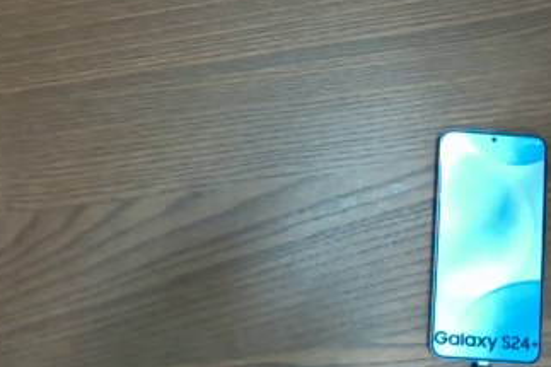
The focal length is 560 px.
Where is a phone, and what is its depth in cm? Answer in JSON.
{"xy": [492, 163], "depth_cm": 38.7}
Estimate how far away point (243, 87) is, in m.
0.40
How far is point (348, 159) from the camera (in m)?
0.40
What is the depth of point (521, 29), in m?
0.41
